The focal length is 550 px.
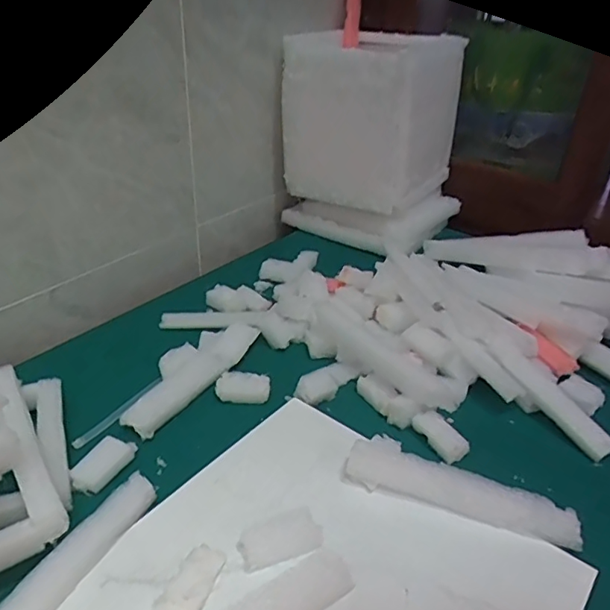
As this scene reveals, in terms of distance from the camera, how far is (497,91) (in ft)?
2.73

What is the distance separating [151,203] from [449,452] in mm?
478

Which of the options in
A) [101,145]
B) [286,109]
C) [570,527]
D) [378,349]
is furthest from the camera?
[286,109]

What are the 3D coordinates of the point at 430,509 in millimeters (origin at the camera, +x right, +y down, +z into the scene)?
(103, 168, 447)

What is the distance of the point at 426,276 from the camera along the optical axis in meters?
0.69

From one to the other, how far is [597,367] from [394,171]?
1.187 ft

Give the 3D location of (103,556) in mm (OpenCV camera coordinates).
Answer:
(-150, 188, 407)

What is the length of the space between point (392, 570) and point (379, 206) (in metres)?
0.52

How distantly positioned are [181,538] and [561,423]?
370 mm

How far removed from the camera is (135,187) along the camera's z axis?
687mm

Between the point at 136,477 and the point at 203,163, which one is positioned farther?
the point at 203,163

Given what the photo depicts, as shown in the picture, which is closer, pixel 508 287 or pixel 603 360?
pixel 603 360

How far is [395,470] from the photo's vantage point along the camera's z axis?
0.46 meters

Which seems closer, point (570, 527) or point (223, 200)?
point (570, 527)

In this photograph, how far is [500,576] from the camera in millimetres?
411

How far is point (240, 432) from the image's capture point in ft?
1.80

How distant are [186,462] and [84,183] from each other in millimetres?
345

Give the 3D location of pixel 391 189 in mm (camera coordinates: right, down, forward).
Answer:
(124, -167, 785)

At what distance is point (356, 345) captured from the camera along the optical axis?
0.59 metres

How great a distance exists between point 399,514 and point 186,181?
20.16 inches

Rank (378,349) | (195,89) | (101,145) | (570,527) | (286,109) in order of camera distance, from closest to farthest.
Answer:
(570,527) → (378,349) → (101,145) → (195,89) → (286,109)

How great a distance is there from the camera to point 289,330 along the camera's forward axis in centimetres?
64.6

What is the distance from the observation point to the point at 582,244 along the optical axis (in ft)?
2.23
